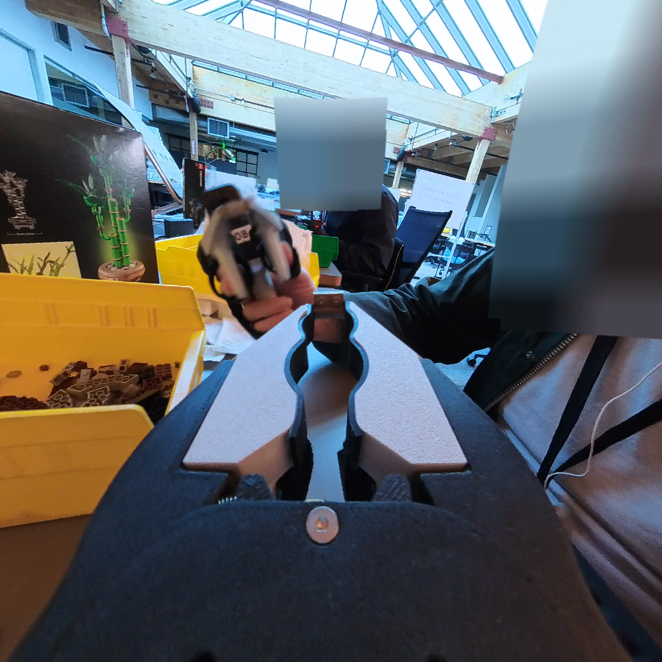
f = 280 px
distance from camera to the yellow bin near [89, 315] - 30.5 cm
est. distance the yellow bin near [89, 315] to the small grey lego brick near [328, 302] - 31.2 cm
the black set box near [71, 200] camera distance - 34.1 cm
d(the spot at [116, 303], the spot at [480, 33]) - 748.1 cm
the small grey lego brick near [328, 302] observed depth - 13.9 cm
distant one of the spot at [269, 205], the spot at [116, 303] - the spot at [269, 205]
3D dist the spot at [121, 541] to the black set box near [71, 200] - 44.8 cm
